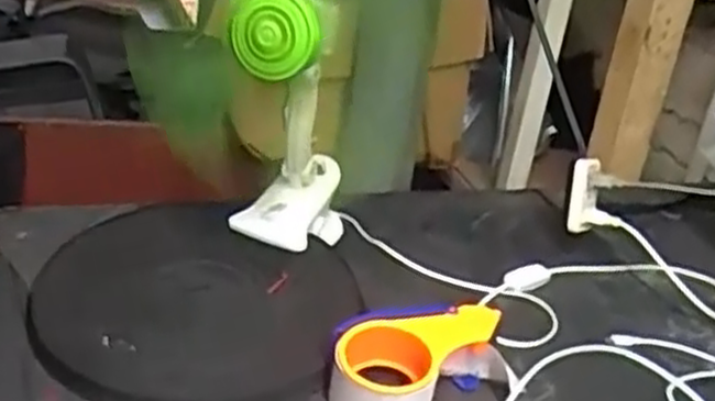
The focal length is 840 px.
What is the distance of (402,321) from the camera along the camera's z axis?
0.69 metres

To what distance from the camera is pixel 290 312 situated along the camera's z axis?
2.452 feet

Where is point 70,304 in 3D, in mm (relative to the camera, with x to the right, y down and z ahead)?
(-247, 90, 722)

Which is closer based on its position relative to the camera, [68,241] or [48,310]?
[48,310]

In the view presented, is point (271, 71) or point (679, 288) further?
point (679, 288)

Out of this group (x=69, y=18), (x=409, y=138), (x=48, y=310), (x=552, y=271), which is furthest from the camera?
(x=69, y=18)

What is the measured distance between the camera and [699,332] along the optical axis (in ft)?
2.78

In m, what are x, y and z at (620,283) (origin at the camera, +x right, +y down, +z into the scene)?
(0.284, 0.090, 0.916)

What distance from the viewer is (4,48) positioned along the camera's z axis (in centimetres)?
147.1

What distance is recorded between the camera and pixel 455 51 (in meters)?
1.44

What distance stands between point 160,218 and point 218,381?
24.0 centimetres

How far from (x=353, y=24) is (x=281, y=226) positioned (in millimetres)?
472

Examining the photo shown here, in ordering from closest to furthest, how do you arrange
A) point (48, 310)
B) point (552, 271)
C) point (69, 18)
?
point (48, 310)
point (552, 271)
point (69, 18)

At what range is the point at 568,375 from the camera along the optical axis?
738 mm

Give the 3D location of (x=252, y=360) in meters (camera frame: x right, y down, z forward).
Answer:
(-0.082, 0.126, 0.657)

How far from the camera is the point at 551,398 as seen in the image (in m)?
0.72

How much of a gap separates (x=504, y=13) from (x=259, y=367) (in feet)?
4.12

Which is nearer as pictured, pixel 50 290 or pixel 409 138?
pixel 50 290

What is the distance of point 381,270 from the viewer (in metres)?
0.87

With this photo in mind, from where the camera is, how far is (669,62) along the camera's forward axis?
1238 mm

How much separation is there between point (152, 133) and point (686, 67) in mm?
1013

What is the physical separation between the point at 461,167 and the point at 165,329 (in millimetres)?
1016

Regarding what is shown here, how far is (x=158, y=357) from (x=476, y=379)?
0.26 m
